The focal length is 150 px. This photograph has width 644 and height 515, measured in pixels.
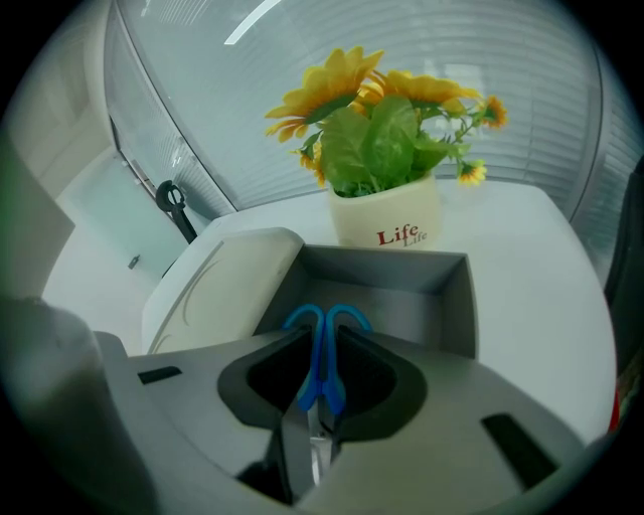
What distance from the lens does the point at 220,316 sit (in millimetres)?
98

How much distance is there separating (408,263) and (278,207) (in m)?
0.378

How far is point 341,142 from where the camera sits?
0.087 metres

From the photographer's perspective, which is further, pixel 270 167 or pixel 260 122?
pixel 270 167

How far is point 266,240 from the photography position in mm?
132

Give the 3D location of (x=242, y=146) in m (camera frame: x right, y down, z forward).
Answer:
(-0.226, -0.305, 0.344)

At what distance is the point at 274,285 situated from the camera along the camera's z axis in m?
0.099

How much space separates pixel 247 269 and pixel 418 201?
0.153 meters

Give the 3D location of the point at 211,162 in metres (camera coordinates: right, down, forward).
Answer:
(-0.399, -0.334, 0.426)

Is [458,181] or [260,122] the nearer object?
[458,181]

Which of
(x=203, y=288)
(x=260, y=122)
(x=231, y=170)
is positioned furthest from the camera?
(x=231, y=170)

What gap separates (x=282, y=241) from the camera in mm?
121

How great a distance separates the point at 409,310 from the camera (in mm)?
113

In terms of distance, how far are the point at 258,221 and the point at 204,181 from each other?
0.400m

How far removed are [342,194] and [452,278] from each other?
11.2cm

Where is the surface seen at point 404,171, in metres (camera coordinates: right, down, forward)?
(0.060, -0.062, 0.097)

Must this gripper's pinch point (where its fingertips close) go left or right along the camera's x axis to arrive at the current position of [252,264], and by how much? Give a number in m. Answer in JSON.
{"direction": "left", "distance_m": 0.052}

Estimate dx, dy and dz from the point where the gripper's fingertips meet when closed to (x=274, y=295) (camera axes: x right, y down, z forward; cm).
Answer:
(-2.7, -2.5, -0.5)

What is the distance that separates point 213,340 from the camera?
0.283ft

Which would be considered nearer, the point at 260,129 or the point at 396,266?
the point at 396,266

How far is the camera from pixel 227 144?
35.0cm

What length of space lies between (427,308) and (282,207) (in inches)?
14.86

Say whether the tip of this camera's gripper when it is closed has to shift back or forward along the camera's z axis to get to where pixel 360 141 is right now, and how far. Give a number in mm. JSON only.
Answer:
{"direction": "back", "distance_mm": 21}

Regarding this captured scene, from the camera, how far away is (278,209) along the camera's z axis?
1.272 feet

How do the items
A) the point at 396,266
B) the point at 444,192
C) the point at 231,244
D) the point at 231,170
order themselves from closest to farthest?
the point at 396,266 < the point at 231,244 < the point at 444,192 < the point at 231,170

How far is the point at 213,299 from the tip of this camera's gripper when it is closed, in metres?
0.091

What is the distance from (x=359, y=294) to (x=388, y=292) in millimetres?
27
